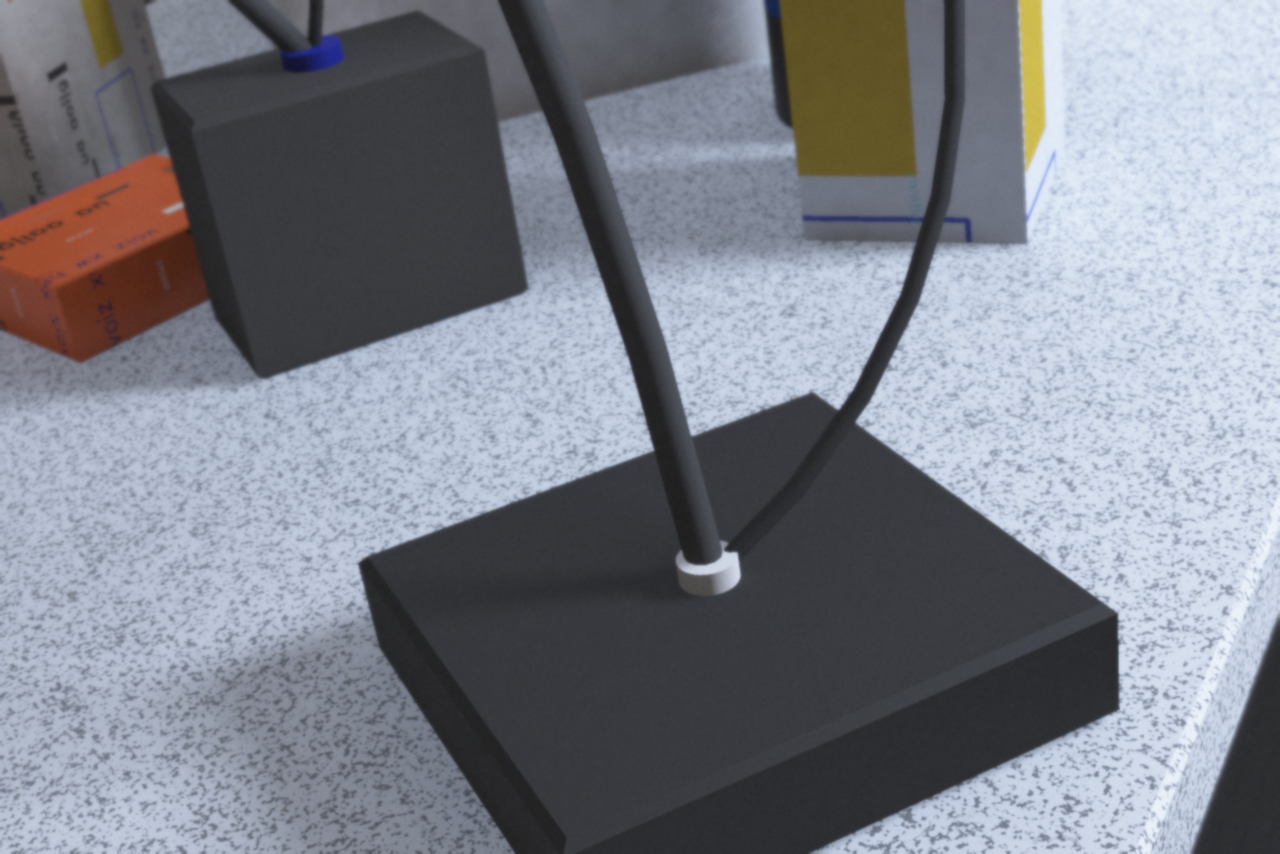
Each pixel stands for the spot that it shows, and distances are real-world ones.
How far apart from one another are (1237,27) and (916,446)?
312 millimetres

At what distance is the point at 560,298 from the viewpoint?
553 millimetres

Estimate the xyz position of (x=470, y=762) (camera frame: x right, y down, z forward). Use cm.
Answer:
(-3.2, 6.4, 35.0)

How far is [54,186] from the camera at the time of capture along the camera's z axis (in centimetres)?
65.5

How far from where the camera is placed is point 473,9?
0.68m

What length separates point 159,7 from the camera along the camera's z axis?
3.012ft

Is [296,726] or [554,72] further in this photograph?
[296,726]

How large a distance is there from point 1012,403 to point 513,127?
0.951ft

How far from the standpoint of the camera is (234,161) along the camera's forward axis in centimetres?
50.1

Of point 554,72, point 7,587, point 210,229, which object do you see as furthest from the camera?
point 210,229

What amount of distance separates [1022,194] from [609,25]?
221mm

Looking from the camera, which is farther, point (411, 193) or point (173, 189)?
point (173, 189)

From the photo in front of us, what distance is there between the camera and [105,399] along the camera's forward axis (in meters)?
0.54

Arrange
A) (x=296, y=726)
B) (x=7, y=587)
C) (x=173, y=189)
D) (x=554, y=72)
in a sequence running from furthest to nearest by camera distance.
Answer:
(x=173, y=189)
(x=7, y=587)
(x=296, y=726)
(x=554, y=72)

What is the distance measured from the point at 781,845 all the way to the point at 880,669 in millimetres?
36

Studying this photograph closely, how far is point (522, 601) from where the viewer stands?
36.7 centimetres

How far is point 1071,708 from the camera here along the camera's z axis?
345mm

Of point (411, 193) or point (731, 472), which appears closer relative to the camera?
point (731, 472)

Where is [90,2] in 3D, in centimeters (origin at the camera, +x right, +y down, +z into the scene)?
(-20.2, -15.6, 67.6)

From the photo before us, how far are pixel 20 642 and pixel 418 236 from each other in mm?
169

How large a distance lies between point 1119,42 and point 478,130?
0.28 meters

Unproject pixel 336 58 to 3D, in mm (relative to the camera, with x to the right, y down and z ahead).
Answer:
(-86, -104, 522)

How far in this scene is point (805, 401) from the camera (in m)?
0.42
